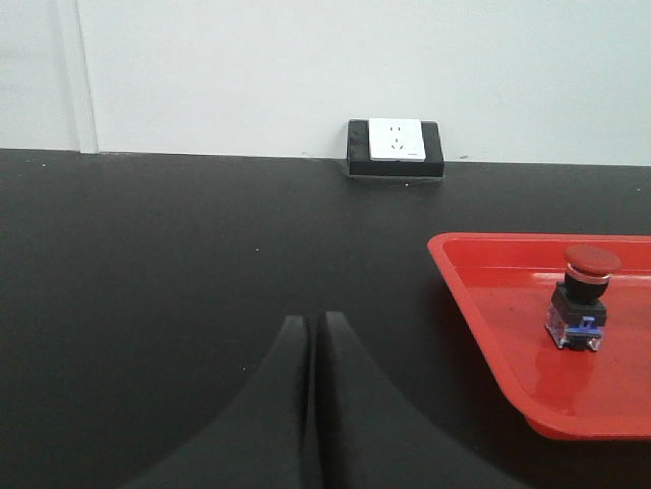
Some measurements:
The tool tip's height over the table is 169 millimetres.
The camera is 245 millimetres above the table.
